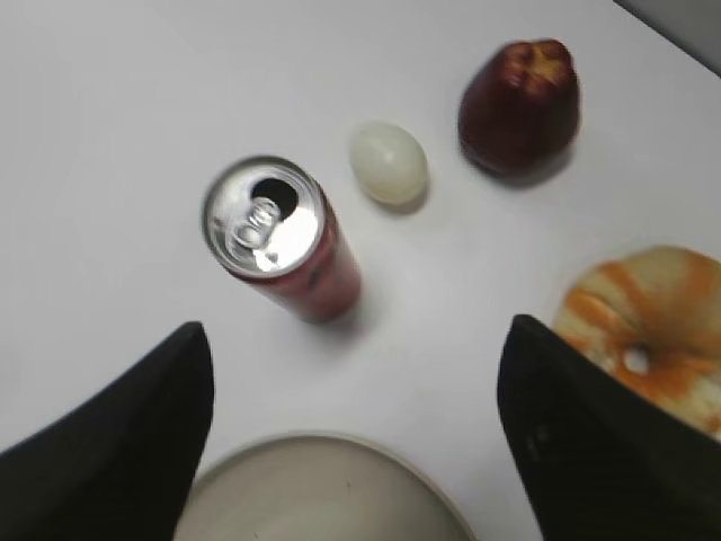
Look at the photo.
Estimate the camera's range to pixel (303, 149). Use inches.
Its depth is about 14.7 in.
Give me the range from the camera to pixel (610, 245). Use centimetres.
Maybe 34.0 cm.
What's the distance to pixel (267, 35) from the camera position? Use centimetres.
Roughly 39.9 cm from the viewpoint.
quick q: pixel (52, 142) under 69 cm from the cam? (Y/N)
Y
